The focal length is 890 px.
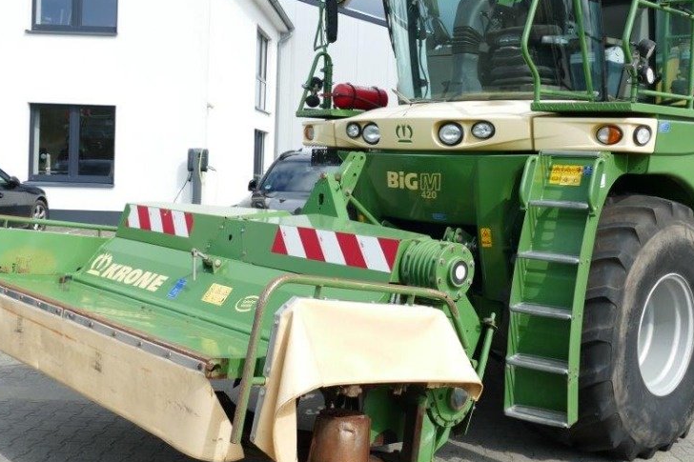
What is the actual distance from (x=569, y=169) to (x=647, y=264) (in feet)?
2.04

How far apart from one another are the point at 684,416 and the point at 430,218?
1.76 m

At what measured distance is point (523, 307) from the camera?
416 centimetres

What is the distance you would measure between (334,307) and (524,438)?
7.27ft

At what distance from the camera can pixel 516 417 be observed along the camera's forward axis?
4112mm

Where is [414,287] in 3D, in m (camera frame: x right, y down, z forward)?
(0.28, 0.24, 3.75)

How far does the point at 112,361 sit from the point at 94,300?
1039 mm

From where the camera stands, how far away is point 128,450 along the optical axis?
482 cm

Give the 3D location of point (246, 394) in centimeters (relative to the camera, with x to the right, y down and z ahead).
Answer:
(-34, 56, 315)

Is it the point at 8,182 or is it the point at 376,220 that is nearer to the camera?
the point at 376,220

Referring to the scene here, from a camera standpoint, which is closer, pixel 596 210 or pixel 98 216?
pixel 596 210

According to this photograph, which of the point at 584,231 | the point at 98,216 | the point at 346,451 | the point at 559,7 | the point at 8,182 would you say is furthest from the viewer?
the point at 98,216

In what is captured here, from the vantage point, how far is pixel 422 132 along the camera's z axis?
16.2 ft

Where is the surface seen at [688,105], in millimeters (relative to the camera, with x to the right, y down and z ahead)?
(1918, -704, 4858)

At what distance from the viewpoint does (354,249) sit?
4.27 metres

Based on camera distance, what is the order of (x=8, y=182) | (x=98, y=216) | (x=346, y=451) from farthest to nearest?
(x=98, y=216)
(x=8, y=182)
(x=346, y=451)

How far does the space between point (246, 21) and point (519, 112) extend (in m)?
16.5

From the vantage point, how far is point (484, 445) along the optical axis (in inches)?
191

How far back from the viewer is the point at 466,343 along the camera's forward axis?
3978 mm

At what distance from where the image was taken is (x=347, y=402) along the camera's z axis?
348 cm

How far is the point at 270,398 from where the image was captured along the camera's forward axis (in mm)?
3085

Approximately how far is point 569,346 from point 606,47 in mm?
1992

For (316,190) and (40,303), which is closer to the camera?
(40,303)
